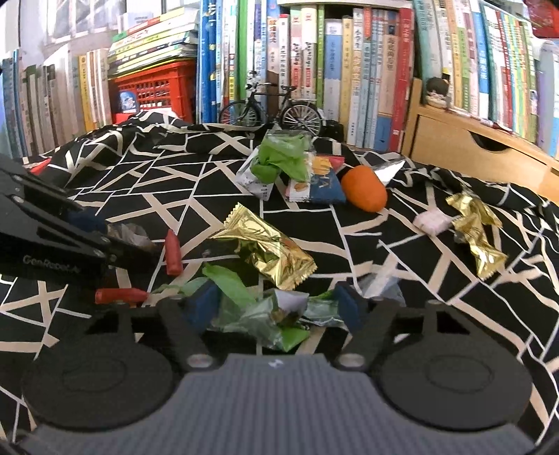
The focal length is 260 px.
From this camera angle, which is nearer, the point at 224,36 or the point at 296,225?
the point at 296,225

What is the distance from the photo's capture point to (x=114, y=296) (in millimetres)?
150

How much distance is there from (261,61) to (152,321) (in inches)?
16.44

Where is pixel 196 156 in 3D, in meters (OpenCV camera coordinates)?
(-0.114, -0.094, 0.347)

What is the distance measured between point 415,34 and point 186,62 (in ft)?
1.227

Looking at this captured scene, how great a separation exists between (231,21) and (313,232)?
1.201 ft

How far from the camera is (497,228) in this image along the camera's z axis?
0.716 feet

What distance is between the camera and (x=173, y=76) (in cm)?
37.9

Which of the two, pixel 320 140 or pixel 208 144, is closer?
pixel 320 140

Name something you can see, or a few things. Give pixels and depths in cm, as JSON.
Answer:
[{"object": "red crate", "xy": [153, 88], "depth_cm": 41.1}, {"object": "toy bicycle", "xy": [269, 112], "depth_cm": 40.6}, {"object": "pink packet", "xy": [431, 221], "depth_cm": 21.4}, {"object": "gold wrapper", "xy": [265, 249], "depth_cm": 17.1}]

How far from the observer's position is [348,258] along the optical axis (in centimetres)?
19.2

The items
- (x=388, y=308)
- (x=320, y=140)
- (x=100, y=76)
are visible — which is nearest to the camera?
(x=388, y=308)

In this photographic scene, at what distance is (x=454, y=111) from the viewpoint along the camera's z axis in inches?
11.45

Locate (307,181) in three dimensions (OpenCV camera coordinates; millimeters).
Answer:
(26, -37, 223)

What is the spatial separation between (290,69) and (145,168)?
27.2cm

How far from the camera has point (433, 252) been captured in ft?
0.638

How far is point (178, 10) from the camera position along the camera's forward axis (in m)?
0.324

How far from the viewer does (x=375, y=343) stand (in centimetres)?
6.2
